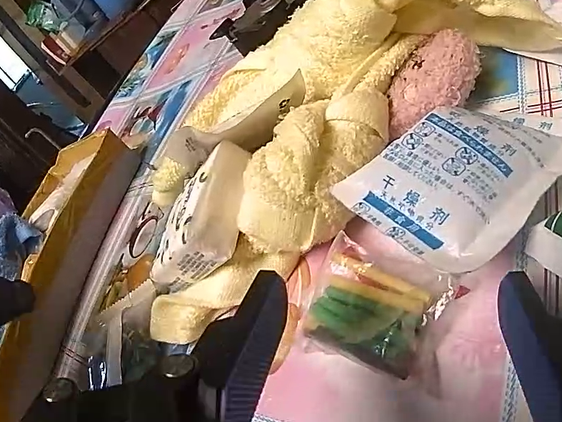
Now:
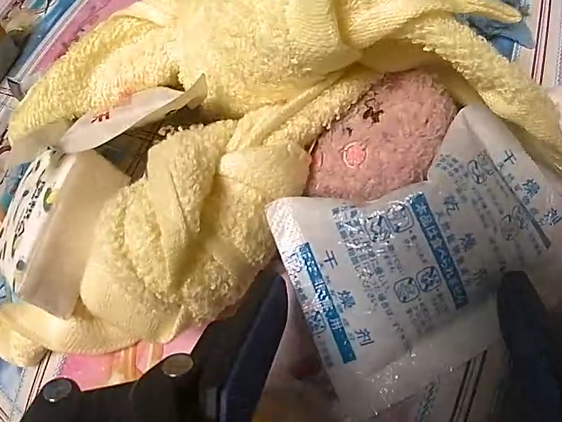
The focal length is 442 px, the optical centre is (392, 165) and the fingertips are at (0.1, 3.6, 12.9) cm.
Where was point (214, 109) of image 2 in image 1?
[313, 96]
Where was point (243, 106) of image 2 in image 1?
[333, 87]
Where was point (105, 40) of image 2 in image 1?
[222, 93]
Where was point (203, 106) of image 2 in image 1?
[306, 98]
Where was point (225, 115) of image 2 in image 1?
[321, 97]
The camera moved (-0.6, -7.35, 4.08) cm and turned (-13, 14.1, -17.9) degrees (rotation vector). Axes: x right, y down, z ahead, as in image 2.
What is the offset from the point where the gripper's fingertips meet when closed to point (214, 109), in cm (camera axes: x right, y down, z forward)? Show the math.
Match in image 1: (313, 96)
Lens distortion: noticeable, but triangulation still works here
Without the rotation = (313, 96) rotated by (13, -14.1, 17.9) degrees = (231, -64)
Parallax in y = -64 − 109 = -173 px
Pixels from centre = -64 − 165 = -229 px
Depth = (focal length × move down − pixels from centre × move ahead) / parallax = (442 × (-7.35) − (-229) × 4.08) / (-173) = (-3248.7 − (-934.32)) / (-173) = -2314.38 / (-173) = 13.4 cm
Right of the camera ≈ -5.8 cm
Down from the camera ≈ -1.8 cm
From the fingertips = (right, down, depth) − fingertips = (-5.8, -1.8, 13.4) − (0.1, 3.6, 12.9) = (-5.9, -5.4, 0.5) cm
Would closing now pinch that exact spot? no
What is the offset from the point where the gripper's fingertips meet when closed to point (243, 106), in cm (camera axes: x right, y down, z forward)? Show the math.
Match in image 1: (333, 87)
Lens distortion: small
Without the rotation = (333, 87) rotated by (13, -14.1, 17.9) degrees = (257, -65)
Parallax in y = -65 − 106 = -171 px
Pixels from centre = -65 − 165 = -230 px
Depth = (focal length × move down − pixels from centre × move ahead) / parallax = (442 × (-7.35) − (-230) × 4.08) / (-171) = (-3248.7 − (-938.4)) / (-171) = -2310.3 / (-171) = 13.5 cm
Right of the camera ≈ -4.8 cm
Down from the camera ≈ -1.9 cm
From the fingertips = (right, down, depth) − fingertips = (-4.8, -1.9, 13.5) − (0.1, 3.6, 12.9) = (-4.9, -5.5, 0.6) cm
Would closing now pinch that exact spot? no
